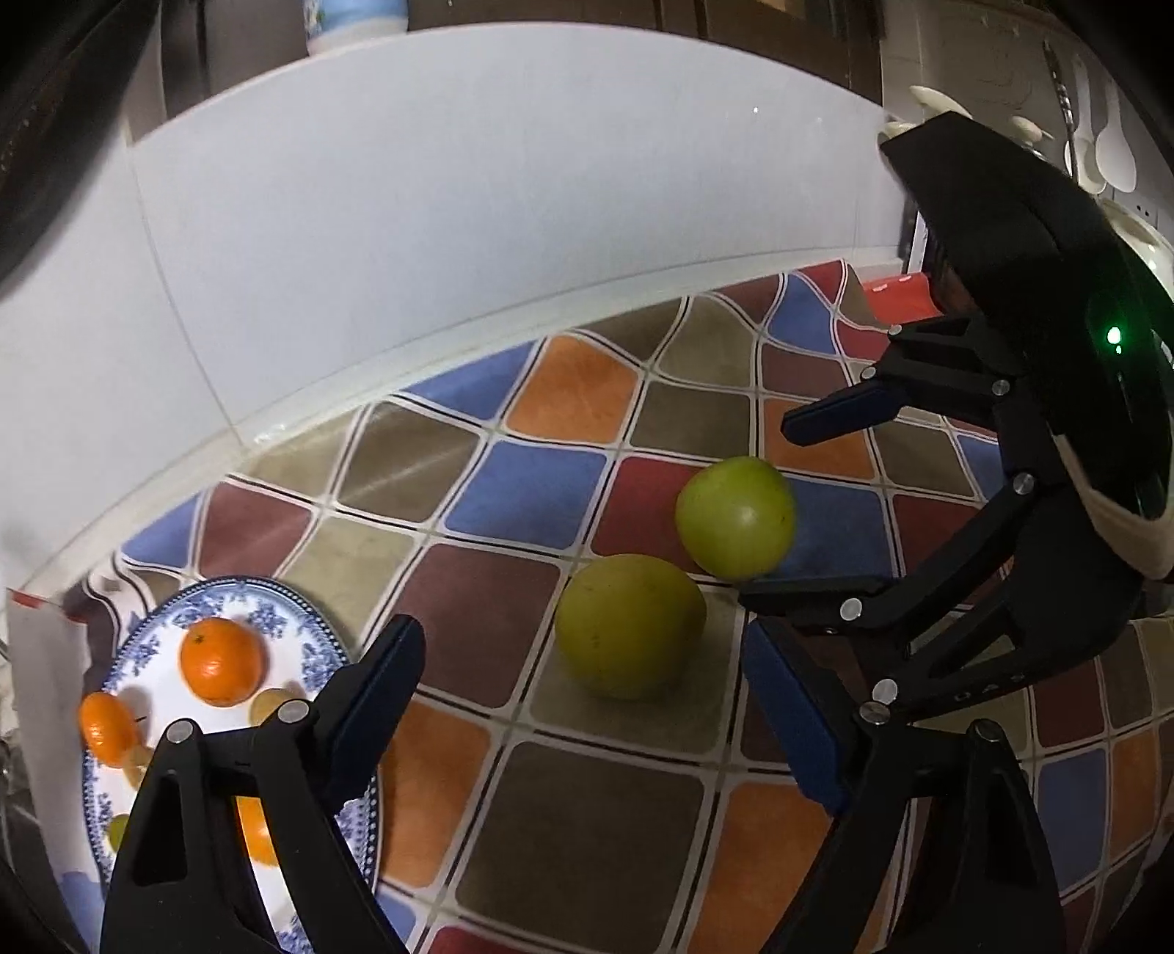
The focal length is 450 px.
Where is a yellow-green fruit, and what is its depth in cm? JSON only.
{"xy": [630, 624], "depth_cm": 12.7}
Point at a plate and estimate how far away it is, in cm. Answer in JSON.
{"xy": [308, 630], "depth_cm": 16.5}
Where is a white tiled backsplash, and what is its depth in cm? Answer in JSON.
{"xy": [478, 243], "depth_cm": 22.4}
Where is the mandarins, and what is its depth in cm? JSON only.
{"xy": [219, 660], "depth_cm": 13.5}
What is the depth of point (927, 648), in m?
0.081
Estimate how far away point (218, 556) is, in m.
0.202
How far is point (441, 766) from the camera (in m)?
0.135
